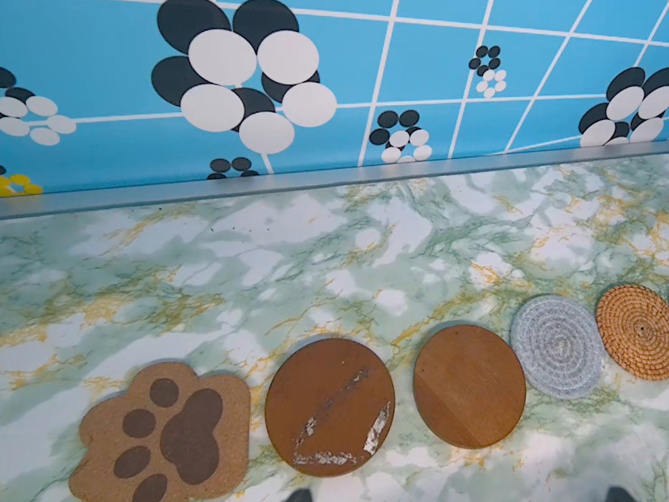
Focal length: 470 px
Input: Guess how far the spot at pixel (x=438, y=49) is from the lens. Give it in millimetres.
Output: 481
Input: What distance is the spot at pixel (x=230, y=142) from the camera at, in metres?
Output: 0.548
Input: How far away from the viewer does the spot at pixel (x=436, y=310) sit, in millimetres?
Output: 475
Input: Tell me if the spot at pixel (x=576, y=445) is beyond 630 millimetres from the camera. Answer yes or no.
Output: No
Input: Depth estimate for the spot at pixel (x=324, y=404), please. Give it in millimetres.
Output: 421
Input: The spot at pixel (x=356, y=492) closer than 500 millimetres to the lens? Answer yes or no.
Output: Yes
